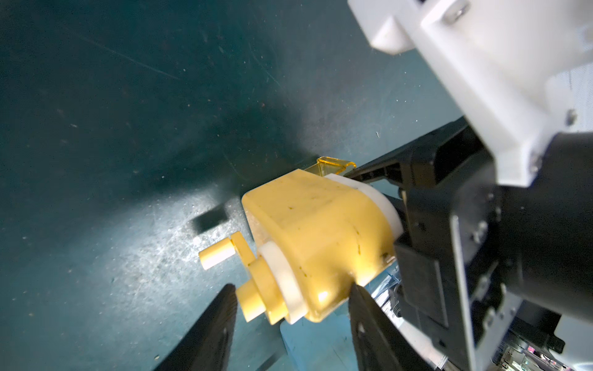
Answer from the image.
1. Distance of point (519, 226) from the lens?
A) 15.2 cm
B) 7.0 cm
B) 7.0 cm
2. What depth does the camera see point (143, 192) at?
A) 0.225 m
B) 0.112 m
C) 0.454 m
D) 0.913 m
B) 0.112 m
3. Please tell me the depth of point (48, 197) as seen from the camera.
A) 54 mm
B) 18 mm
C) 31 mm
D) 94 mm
D) 94 mm
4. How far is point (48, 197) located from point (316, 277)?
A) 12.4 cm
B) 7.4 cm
A) 12.4 cm
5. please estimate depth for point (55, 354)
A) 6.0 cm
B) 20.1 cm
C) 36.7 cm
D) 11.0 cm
D) 11.0 cm
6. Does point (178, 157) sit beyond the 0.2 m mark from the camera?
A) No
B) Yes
A) No
